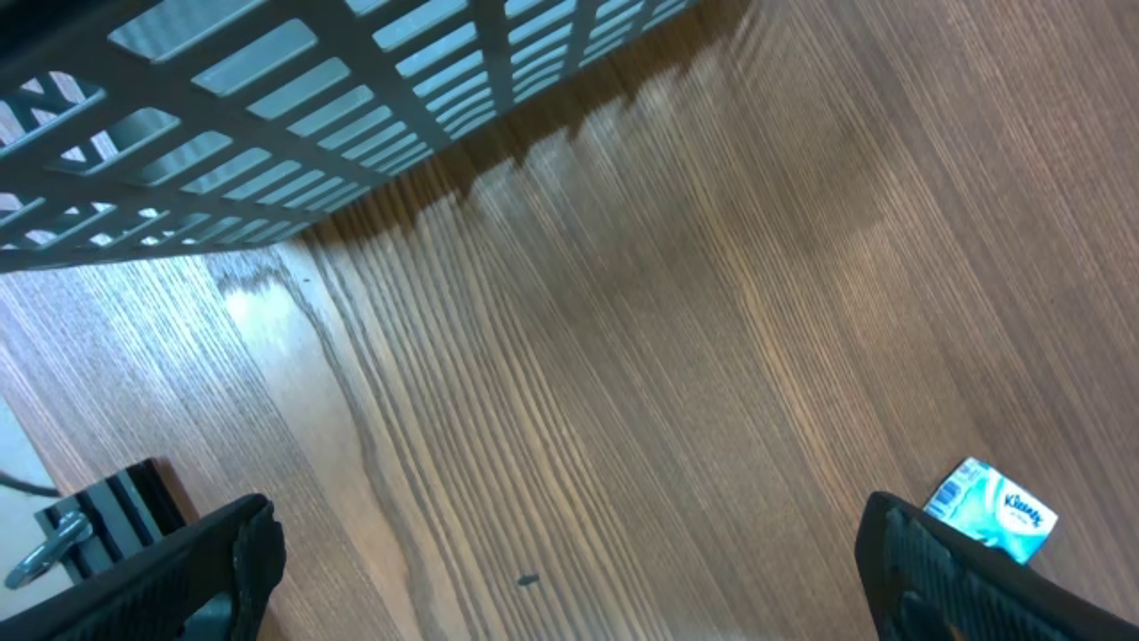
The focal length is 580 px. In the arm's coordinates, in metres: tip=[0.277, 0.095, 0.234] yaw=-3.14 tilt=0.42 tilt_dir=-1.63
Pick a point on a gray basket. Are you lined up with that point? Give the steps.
Gray basket: at (207, 116)
Going straight down, the gripper lands at: (557, 366)
Gap right in the image ≈ -0.086 m
Gap up in the image ≈ 0.080 m
Image right, in the arm's axes = (cos(yaw), sin(yaw)) = (cos(-3.14), sin(-3.14)) = (-1.000, -0.002)
Image up, in the arm's axes = (-sin(yaw), cos(yaw)) = (0.002, -1.000)
Move = gap right × image right + gap up × image up = -0.086 × (-1.000, -0.002) + 0.080 × (0.002, -1.000) = (0.086, -0.080) m
New position = tip + move = (0.277, 0.095) + (0.086, -0.080) = (0.363, 0.015) m
Length of the move = √(0.086² + (-0.080)²) = 0.117 m
Lined up (within 0.02 m)? 0.117 ≥ 0.02, so no
